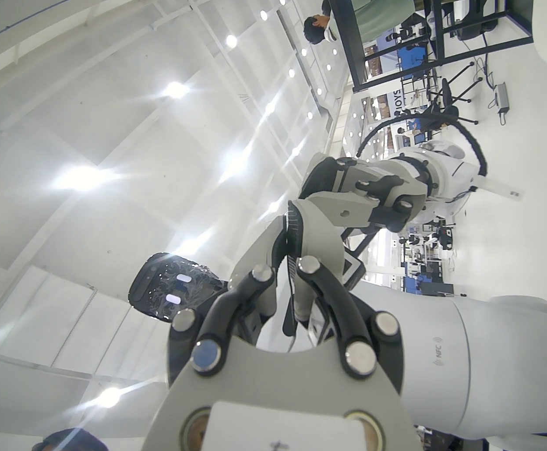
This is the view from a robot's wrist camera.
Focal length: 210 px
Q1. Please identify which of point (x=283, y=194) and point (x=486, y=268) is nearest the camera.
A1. Point (x=486, y=268).

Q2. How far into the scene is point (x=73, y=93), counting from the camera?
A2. About 2.65 m.

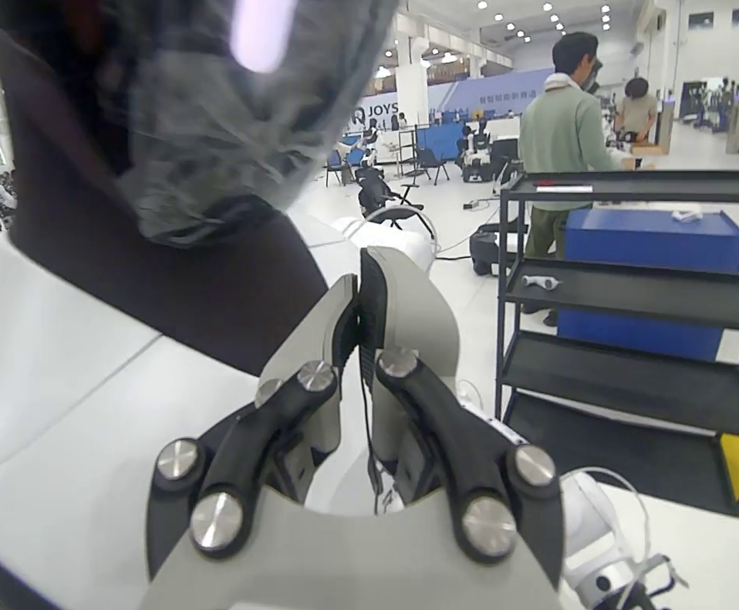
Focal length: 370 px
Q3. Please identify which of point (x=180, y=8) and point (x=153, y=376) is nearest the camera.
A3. Point (x=180, y=8).

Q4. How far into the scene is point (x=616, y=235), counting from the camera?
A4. About 1.63 m.

